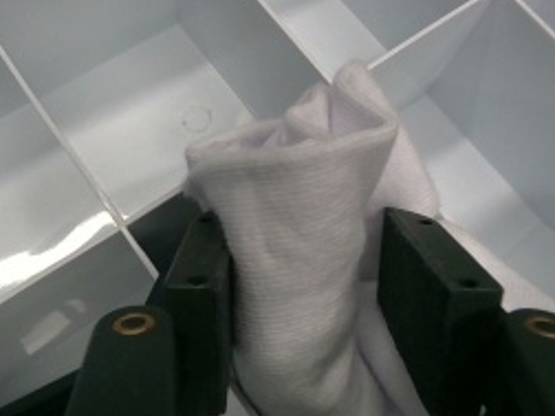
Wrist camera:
Need the closer of the cloth at 305,196 and the surface at 128,47 to the camera. cloth at 305,196
Which object lies further away from the lens, the surface at 470,141 or the surface at 139,190? surface at 470,141
How much distance separates the camera from the surface at 190,23? (in millimetres) Digits only. 271
what's the real distance the surface at 529,388 to the cloth at 305,196
(in millimetres) Digits only. 48
Depth to the surface at 545,113, please. (in millimetres) Digits only. 255
Estimate how far the surface at 128,47 lies from the surface at 545,113 in the physical scene. (in millimetres) Digits only. 230
Estimate the distance from the camera to the surface at 529,388. (in millimetres) Digits only. 61
